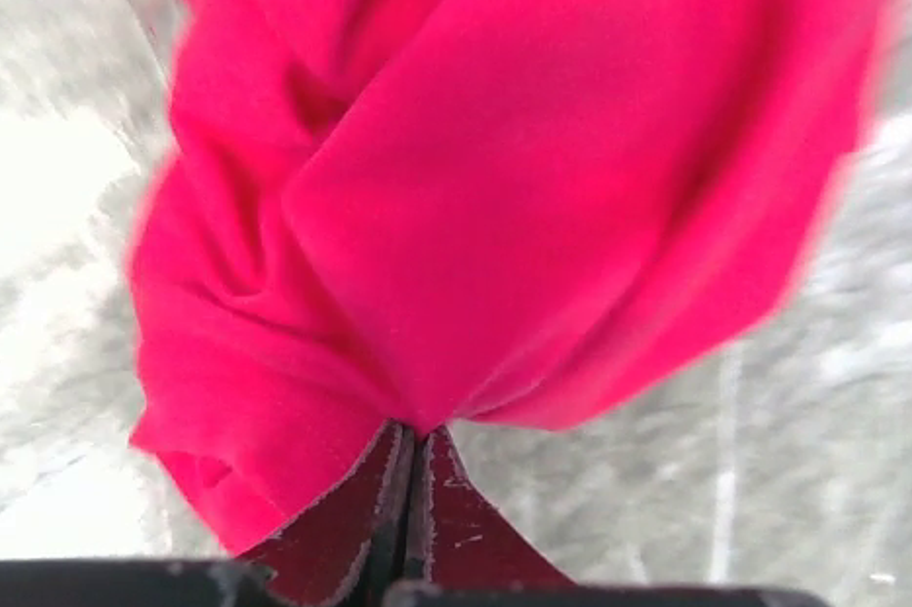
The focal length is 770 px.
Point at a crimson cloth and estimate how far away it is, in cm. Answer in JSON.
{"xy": [516, 125], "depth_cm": 15.4}
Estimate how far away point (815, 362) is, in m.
0.28
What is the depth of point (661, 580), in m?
0.28
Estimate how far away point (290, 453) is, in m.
0.18
